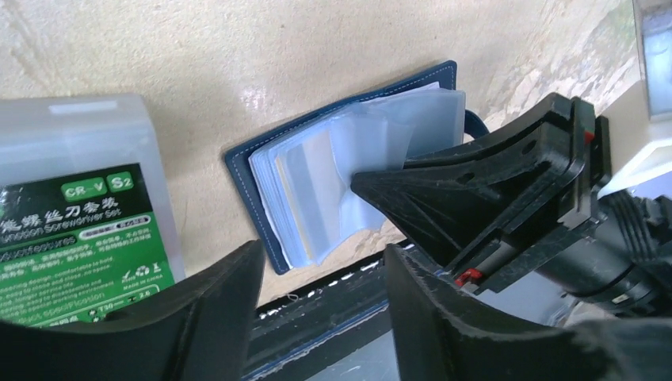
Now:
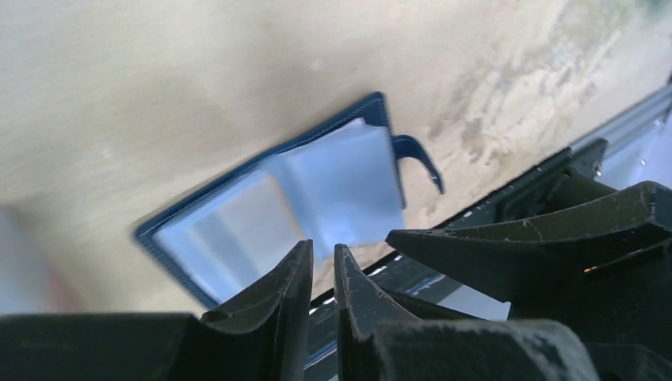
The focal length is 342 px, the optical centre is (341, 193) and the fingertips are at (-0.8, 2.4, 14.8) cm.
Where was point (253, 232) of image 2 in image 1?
[326, 177]
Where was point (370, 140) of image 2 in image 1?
[450, 102]
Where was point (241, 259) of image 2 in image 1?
[311, 203]
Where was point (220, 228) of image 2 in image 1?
[303, 164]
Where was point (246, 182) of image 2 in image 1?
[335, 121]
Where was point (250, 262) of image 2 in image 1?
[318, 209]
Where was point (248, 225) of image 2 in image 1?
[324, 167]
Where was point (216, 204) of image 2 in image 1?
[306, 136]
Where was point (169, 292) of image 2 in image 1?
[238, 223]
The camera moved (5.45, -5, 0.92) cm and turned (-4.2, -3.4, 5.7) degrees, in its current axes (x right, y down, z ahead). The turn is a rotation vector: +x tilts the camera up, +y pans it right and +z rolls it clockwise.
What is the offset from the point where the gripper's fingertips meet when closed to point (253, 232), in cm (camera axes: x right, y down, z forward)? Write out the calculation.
Match in image 1: (326, 177)
Lens distortion: small
With the camera's turn undone = (326, 177) rotated by (4.2, 3.4, -5.7) degrees = (343, 152)
Disparity in x = 343 − 253 = 90 px
Pixels from centre = 343 − 341 = 2 px
Depth = (focal length × move right − pixels from centre × move ahead) ÷ disparity = (342 × 5.45 − 2 × 0.92) ÷ 90 = (1863.9 − 1.84) ÷ 90 = 1862.06 ÷ 90 = 20.7 cm
Right of the camera = (x − centre x) × depth ÷ focal length = (253 − 341) × 20.7 ÷ 342 = -5.3 cm
Down from the camera = (y − centre y) × depth ÷ focal length = (232 − 193) × 20.7 ÷ 342 = 2.4 cm
From the fingertips = (right, down, depth) − fingertips = (-5.3, 2.4, 20.7) − (-0.8, 2.4, 14.8) = (-4.5, 0.0, 5.9) cm
Between the fingers? no
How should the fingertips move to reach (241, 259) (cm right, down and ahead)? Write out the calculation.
Match in image 1: (311, 203)
Lens distortion: small
With the camera's turn undone = (311, 203) rotated by (4.2, 3.4, -5.7) degrees = (331, 180)
Disparity in x = 331 − 241 = 90 px
Pixels from centre = 331 − 341 = -10 px
Depth = (focal length × move right − pixels from centre × move ahead) ÷ disparity = (342 × 5.45 − (-10) × 0.92) ÷ 90 = (1863.9 − (-9.2)) ÷ 90 = 1873.1 ÷ 90 = 20.8 cm
Right of the camera = (x − centre x) × depth ÷ focal length = (241 − 341) × 20.8 ÷ 342 = -6.1 cm
Down from the camera = (y − centre y) × depth ÷ focal length = (259 − 193) × 20.8 ÷ 342 = 4.0 cm
From the fingertips = (right, down, depth) − fingertips = (-6.1, 4.0, 20.8) − (-0.8, 2.4, 14.8) = (-5.3, 1.6, 6.0) cm
Between the fingers? no
